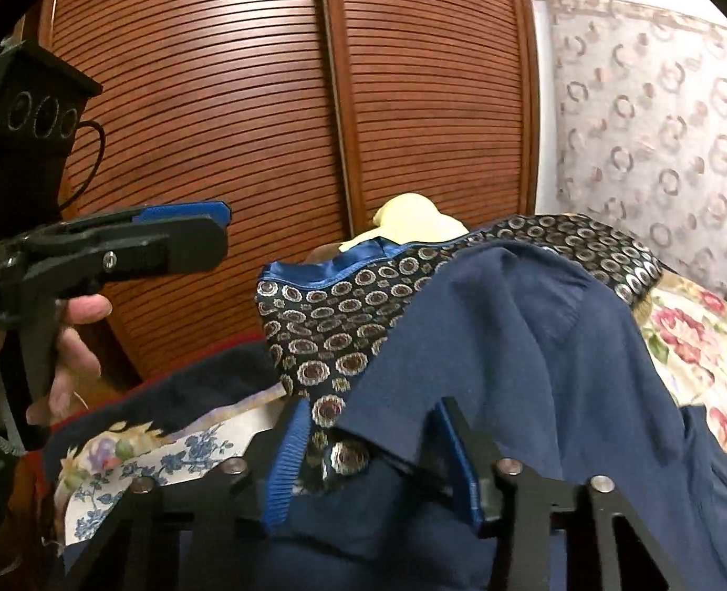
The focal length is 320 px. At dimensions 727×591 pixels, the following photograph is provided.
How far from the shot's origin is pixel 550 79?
55.16 inches

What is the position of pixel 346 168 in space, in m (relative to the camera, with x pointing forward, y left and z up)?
(0.764, 0.041, 0.310)

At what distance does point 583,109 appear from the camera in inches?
52.35

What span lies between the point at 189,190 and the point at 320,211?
0.332 m

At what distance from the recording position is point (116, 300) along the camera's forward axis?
64.5cm

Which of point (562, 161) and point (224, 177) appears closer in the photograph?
point (224, 177)

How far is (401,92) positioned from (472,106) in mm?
253

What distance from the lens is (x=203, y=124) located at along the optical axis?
1.922 ft

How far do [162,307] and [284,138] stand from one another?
0.504m

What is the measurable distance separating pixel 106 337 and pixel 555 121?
2.351 m

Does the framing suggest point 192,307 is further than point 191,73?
Yes

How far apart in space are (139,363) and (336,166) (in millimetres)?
743

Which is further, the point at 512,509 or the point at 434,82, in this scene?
the point at 434,82

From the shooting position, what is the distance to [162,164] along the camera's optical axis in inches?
22.78

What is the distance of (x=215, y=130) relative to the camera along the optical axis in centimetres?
60.5

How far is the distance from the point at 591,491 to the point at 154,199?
0.802 m

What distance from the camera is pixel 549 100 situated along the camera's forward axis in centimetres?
147.2

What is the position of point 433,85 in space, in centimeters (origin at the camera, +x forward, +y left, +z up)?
(74.5, -18.2, 57.3)

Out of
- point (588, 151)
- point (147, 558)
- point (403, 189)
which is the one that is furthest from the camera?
point (588, 151)

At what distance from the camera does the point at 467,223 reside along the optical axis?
102.2 cm

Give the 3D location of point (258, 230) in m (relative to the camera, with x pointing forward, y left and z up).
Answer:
(0.763, 0.253, 0.159)

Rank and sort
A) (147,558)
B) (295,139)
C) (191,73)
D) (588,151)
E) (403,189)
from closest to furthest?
1. (147,558)
2. (191,73)
3. (295,139)
4. (403,189)
5. (588,151)

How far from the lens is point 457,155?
2.908 ft
